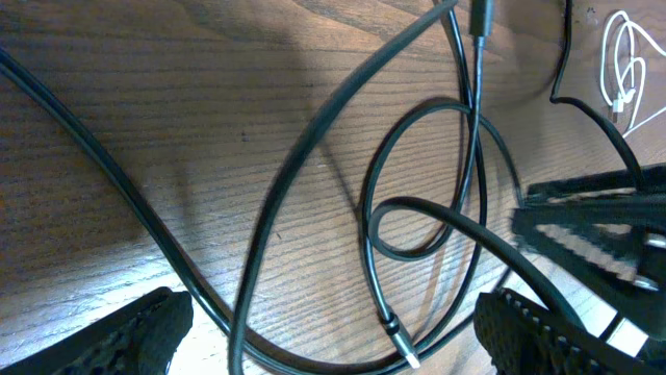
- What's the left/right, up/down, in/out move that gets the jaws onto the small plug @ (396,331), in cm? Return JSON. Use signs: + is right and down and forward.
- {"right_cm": 3.6, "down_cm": 8.4, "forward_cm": 6.5}
